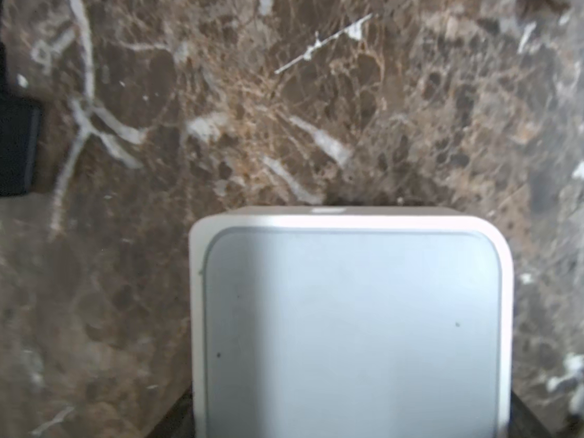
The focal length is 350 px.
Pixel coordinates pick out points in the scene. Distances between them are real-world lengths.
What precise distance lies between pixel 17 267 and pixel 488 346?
0.574 feet

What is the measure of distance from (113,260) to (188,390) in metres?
0.068

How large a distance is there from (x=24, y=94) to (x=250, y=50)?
0.302 ft

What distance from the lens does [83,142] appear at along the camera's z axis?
144 millimetres

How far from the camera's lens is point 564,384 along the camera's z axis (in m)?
0.100

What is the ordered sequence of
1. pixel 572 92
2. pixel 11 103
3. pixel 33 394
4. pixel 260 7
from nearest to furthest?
pixel 572 92 → pixel 260 7 → pixel 11 103 → pixel 33 394

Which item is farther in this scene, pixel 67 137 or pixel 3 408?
pixel 3 408

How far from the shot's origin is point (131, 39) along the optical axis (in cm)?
13.1

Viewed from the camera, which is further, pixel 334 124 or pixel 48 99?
pixel 48 99

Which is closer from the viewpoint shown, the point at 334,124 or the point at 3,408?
the point at 334,124

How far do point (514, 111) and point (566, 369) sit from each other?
0.076 m

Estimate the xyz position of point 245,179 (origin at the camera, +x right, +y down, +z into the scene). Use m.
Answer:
(-0.015, -0.013, 0.125)

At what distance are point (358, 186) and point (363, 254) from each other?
4.3 cm

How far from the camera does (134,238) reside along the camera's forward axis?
0.468 feet

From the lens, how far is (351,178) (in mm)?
112

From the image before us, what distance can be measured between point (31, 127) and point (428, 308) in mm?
153

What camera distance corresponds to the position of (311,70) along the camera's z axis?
11.2 cm

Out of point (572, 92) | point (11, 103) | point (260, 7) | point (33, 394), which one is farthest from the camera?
point (33, 394)

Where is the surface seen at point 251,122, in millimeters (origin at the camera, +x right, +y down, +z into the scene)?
(-12, -31, 121)

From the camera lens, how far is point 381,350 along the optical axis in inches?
2.94

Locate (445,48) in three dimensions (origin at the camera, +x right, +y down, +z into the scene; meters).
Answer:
(0.046, -0.048, 0.097)

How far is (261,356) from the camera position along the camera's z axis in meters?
0.080

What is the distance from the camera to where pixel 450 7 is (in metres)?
0.095
